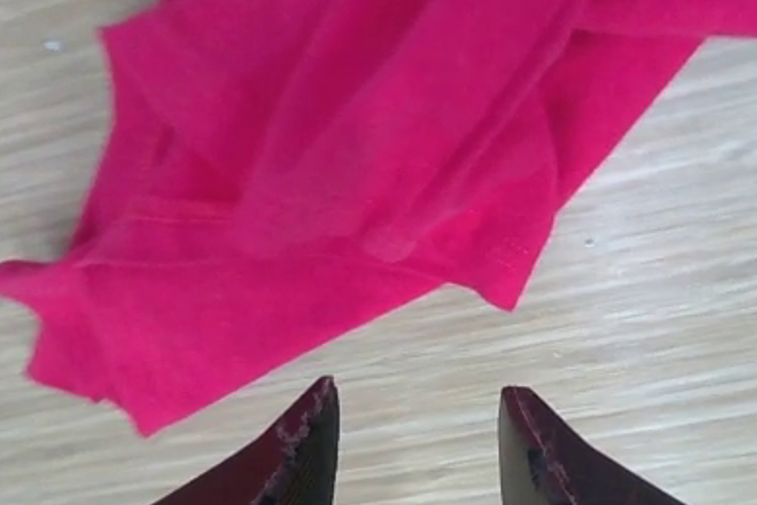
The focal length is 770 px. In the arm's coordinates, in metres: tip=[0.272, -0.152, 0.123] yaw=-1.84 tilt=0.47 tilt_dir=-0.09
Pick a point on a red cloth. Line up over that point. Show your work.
Red cloth: pixel (410, 33)
Where the gripper would land: (453, 239)
Offset right in the image ≈ -0.009 m
Offset up in the image ≈ 0.063 m
Image right, in the arm's axes = (cos(yaw), sin(yaw)) = (cos(-1.84), sin(-1.84)) = (-0.266, -0.964)
Image up, in the arm's axes = (-sin(yaw), cos(yaw)) = (0.964, -0.266)
Move = offset right * image right + offset up * image up = -0.009 * (-0.266, -0.964) + 0.063 * (0.964, -0.266) = (0.063, -0.008) m
New position = tip + move = (0.272, -0.152) + (0.063, -0.008) = (0.335, -0.160) m
Distance to move = sqrt(0.063^2 + (-0.008)^2) = 0.064 m
Already lined up (within 0.02 m)? 0.064 >= 0.02, so no
